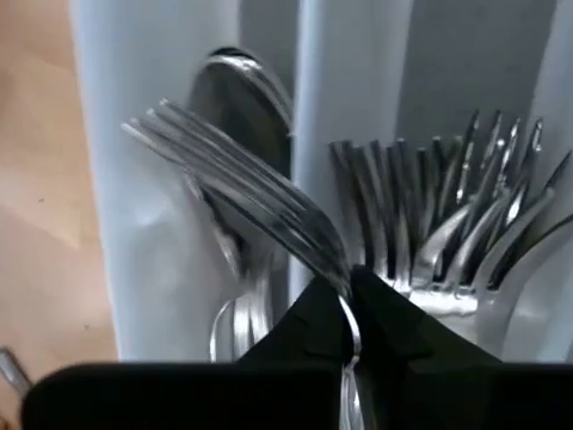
Q: From the silver fork at (229, 161), how far is the surface at (297, 189), in centimeters?
A: Around 2.4 cm.
Q: Estimate depth: the tines at (307, 232). (in centimeters)
A: Its depth is about 10.9 cm.
Q: what is distance of the silver fork at (229, 161) to the camera
(in centimeters)
A: 12.1 cm, roughly.
Q: The surface at (505, 165) is how far from the camera, in centimeters?
A: Roughly 10.4 cm from the viewpoint.
Q: Taking depth into account, what's the distance between the tines at (307, 232) and the surface at (29, 172), in centimeters?
A: ~19.1 cm
Q: How far off is the surface at (417, 339) from whoever took this picture, in centimeters?
A: About 6.2 cm.
